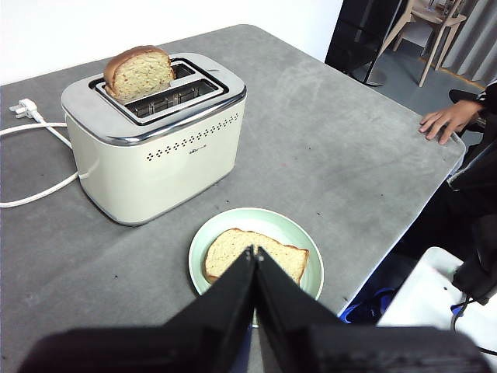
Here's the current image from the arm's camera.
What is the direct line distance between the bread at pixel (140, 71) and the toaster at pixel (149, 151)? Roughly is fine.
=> They're about 13 cm apart.
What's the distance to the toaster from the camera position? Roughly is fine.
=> 44 cm from the camera.
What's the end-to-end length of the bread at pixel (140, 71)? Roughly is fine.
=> 10 cm.
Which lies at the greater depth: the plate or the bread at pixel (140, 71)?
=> I'd go with the plate.
